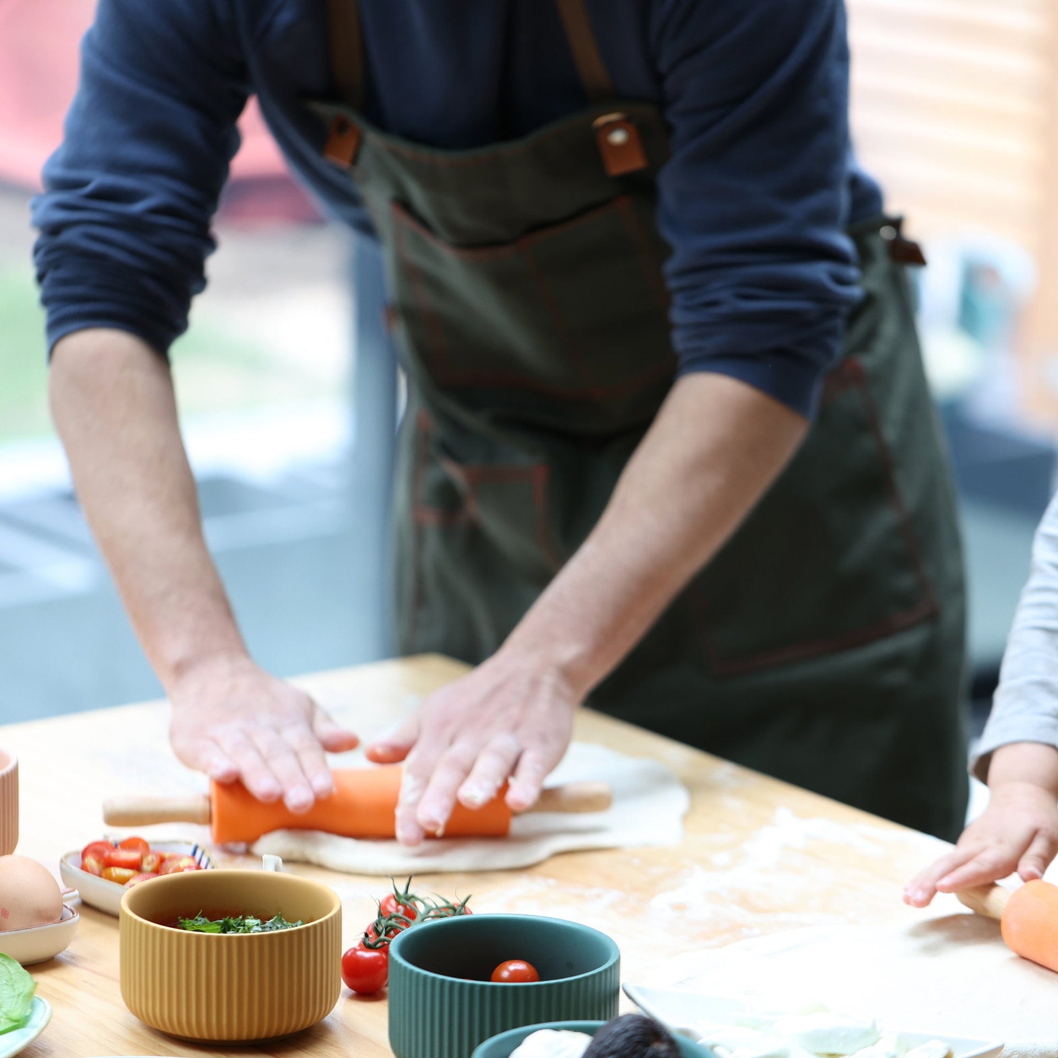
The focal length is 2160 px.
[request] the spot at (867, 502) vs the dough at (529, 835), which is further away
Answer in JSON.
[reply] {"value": "spot at (867, 502)"}
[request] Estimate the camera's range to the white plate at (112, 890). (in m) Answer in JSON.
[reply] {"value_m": 1.39}
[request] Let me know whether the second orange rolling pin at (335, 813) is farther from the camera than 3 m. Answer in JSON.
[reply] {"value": false}
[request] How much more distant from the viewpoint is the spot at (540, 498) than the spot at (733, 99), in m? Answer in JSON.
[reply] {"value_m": 0.31}
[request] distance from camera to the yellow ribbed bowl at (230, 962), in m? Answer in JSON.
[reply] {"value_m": 1.23}
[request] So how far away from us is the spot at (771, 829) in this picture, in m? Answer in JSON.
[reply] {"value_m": 1.60}
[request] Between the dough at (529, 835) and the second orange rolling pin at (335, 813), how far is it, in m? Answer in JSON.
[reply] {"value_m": 0.14}
